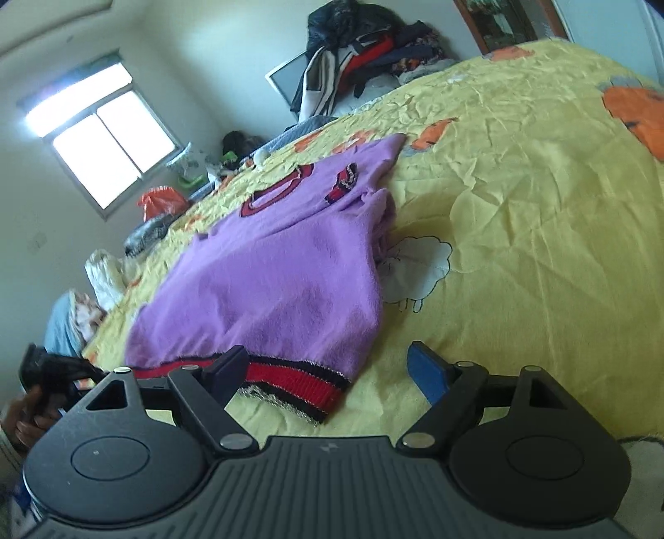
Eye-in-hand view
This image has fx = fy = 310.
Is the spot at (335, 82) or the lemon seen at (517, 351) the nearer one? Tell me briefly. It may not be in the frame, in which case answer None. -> None
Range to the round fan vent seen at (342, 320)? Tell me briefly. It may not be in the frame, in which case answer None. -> None
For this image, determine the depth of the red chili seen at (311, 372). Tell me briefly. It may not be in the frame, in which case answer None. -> None
